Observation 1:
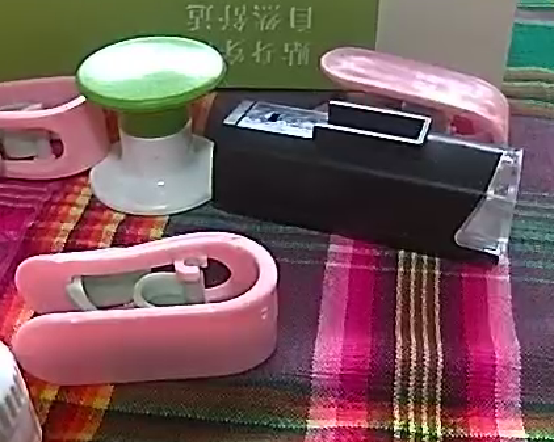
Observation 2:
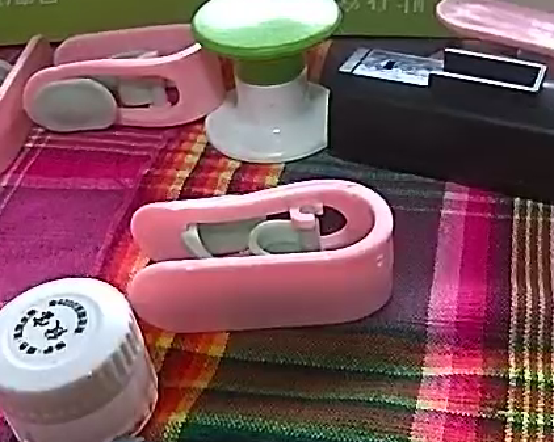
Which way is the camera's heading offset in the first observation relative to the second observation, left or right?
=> Right
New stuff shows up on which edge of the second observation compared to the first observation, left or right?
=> Left
